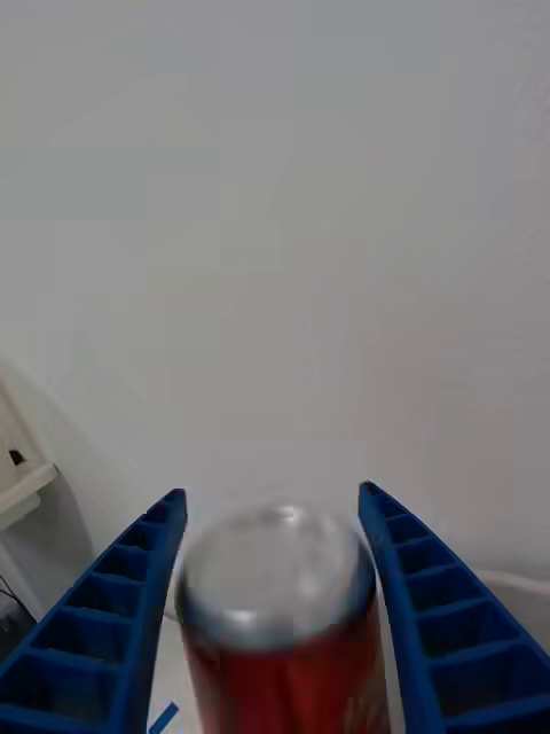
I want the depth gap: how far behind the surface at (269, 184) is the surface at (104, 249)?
Just about 12.1 centimetres.
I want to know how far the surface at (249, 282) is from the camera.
Somewhere near 26.3 centimetres.
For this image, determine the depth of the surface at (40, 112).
The camera is 32.1 centimetres from the surface at (40, 112).
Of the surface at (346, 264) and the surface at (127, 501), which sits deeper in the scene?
The surface at (127, 501) sits farther back.
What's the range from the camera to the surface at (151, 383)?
38.7 centimetres from the camera.
